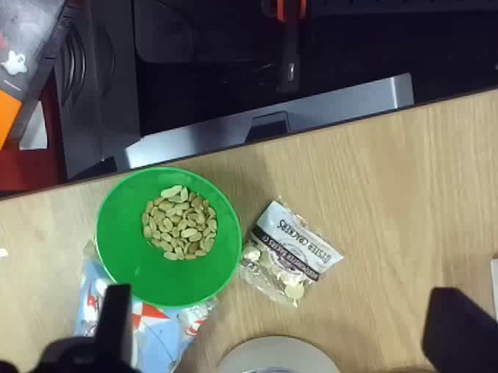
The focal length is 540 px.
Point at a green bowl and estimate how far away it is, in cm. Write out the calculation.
Position in the image: (173, 283)
Edge pixels: (110, 192), (228, 281)
Apparent span = sqrt((228 - 110)**2 + (281 - 192)**2) = 148 px
Actual span ~ 15.9 cm
Depth = focal length * actual span / apparent span = 540 * 15.9 / 148 = 58.0 cm
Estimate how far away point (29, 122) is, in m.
0.831
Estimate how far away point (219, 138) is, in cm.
131.0
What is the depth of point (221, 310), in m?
0.654
